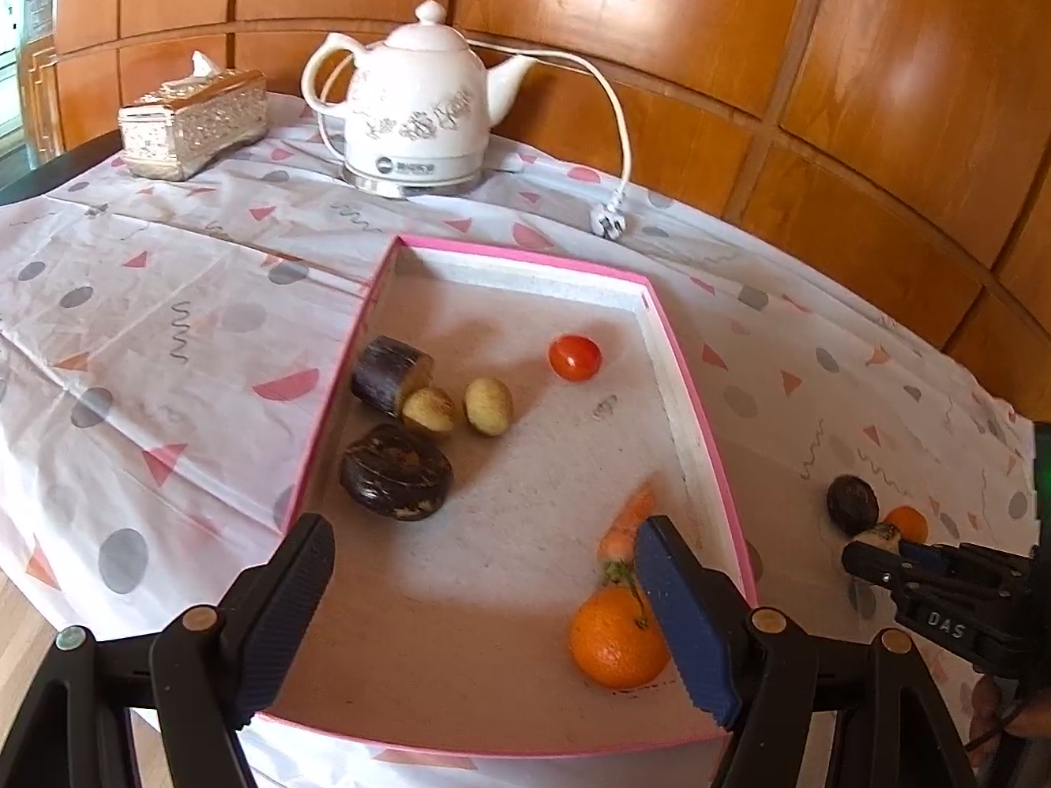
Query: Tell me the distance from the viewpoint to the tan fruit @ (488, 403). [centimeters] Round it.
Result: around 24 cm
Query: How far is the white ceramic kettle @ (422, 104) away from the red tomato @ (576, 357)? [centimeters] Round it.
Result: around 29 cm
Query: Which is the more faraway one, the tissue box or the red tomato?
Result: the tissue box
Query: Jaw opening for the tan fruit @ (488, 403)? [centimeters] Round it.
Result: around 2 cm
